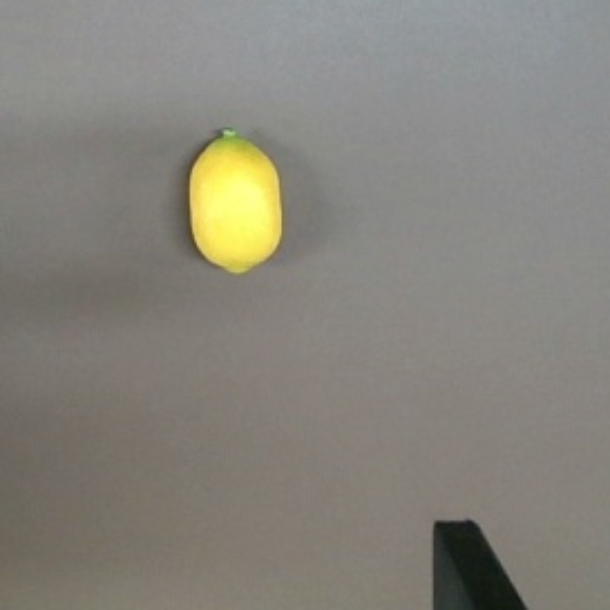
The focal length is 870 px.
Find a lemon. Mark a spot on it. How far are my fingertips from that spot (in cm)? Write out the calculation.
Where the fingertips would meet: pixel (180, 535), depth ≈ 16.4 cm
Lemon: pixel (235, 193), depth ≈ 54.1 cm
Forward = object depth - fingertip depth = 54.1 - 16.4 = 37.7 cm
Right of the fingertips ≈ 1.0 cm
Down from the fingertips ≈ -7.7 cm
Straight-line distance = √(forward² + right² + down²) = √(37.7² + 1.0² + (-7.7)²) = 38.5 cm
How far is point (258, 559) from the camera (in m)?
0.659
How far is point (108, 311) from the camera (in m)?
0.616
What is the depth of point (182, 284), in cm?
61.1
